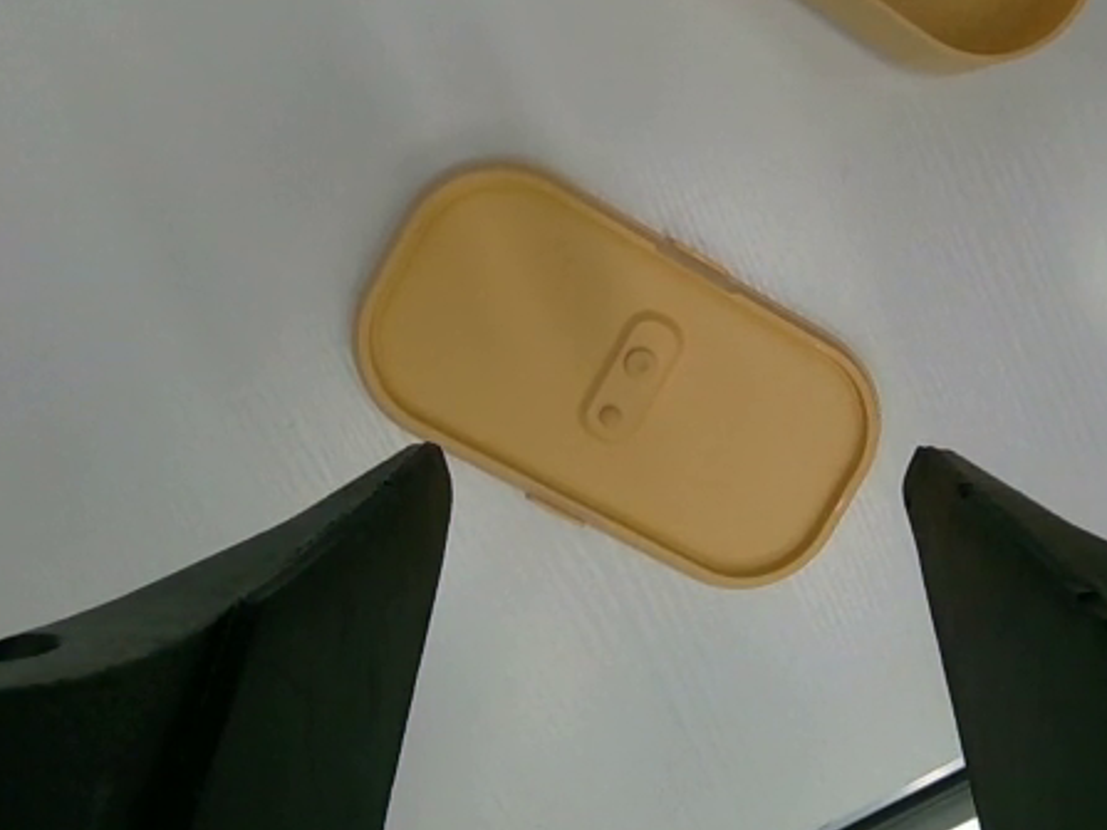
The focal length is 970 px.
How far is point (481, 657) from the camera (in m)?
0.348
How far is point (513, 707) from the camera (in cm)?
35.2
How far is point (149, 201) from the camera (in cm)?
31.4
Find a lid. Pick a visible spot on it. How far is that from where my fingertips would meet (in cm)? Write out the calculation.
Where the fingertips would meet: pixel (684, 476), depth ≈ 14.9 cm
Lid: pixel (541, 335), depth ≈ 33.1 cm
Forward = object depth - fingertip depth = 33.1 - 14.9 = 18.2 cm
Right of the fingertips ≈ -5.1 cm
Down from the fingertips ≈ -2.4 cm
Distance = sqrt(forward^2 + right^2 + down^2) = sqrt(18.2^2 + (-5.1)^2 + (-2.4)^2) = 19.1 cm
